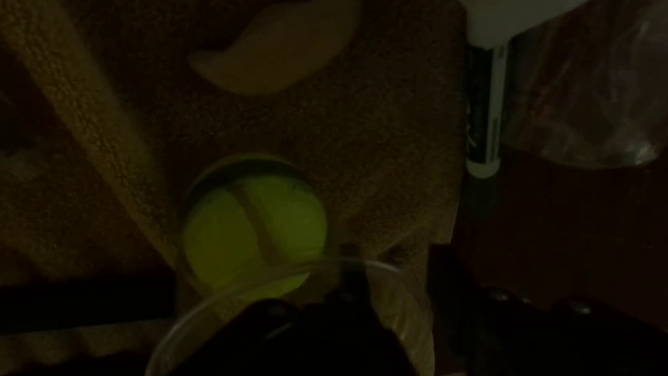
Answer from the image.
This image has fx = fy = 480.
**Question:** Depth comparison between the crumpled white sheet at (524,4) and the marker: which is farther?
**Answer:** marker

**Question:** Width across the marker, please. [millimetres] Number only.
**Answer:** 15

**Question:** The yellow-green ball at (256,229) is how far from the crumpled white sheet? [millimetres] Number only.
**Answer:** 125

